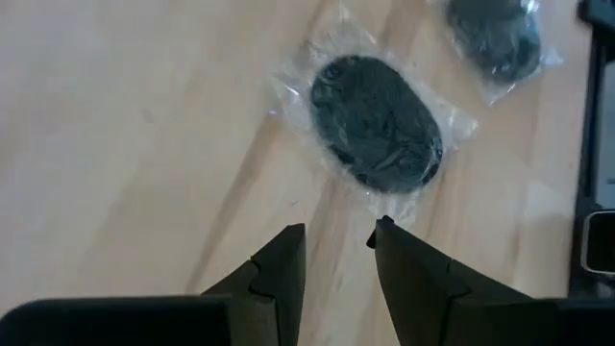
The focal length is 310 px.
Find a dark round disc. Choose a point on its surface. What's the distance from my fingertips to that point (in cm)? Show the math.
Where the fingertips would meet: at (338, 230), depth ≈ 11.0 cm
Dark round disc: at (375, 123), depth ≈ 20.0 cm
Ahead = object depth − fingertip depth = 20.0 − 11.0 = 9.0 cm
Right of the fingertips ≈ 3.2 cm
Down from the fingertips ≈ -5.3 cm
Distance = √(ahead² + right² + down²) = √(9.0² + 3.2² + (-5.3)²) = 10.9 cm
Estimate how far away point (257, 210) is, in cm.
16.9
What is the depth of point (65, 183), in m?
0.148
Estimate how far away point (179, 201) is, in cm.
16.0
